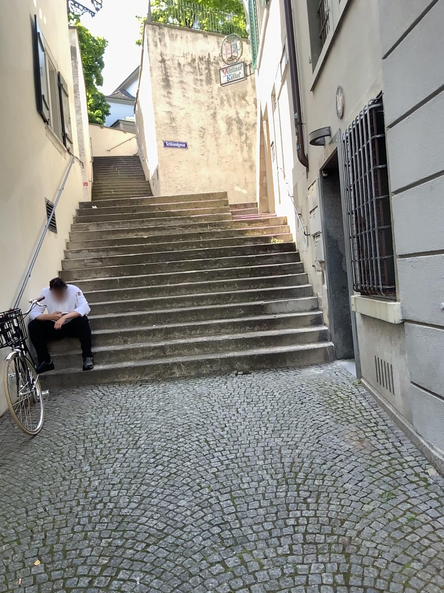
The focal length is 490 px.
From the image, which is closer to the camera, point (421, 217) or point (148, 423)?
point (421, 217)

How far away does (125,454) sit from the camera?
346 cm

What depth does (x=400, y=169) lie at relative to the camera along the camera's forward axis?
2.93 meters

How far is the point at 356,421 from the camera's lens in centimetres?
364

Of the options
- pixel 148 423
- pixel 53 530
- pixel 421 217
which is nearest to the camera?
pixel 53 530

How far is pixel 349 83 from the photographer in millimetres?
3926

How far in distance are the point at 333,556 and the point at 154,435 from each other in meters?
1.86

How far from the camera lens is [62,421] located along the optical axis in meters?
4.18

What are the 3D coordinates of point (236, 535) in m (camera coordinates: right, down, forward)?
(0.06, 1.17, 2.41)

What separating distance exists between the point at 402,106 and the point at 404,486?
2105mm

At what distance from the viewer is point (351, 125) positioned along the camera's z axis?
12.3ft

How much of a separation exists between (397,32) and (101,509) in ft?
10.4

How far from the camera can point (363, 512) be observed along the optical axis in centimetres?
249

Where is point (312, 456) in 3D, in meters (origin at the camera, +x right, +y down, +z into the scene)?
(0.57, 1.03, 3.16)

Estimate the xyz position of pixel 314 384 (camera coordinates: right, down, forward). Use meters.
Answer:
(0.86, 0.84, 4.65)

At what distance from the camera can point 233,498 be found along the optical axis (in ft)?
9.03

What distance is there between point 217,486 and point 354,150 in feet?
8.38

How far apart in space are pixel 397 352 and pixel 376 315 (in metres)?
0.37

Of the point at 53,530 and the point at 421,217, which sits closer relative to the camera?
the point at 53,530

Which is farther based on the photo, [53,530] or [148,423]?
[148,423]

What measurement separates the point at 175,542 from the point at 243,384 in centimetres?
254

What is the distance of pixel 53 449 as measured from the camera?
11.9 feet

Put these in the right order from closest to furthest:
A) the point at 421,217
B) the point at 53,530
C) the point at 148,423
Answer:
the point at 53,530, the point at 421,217, the point at 148,423
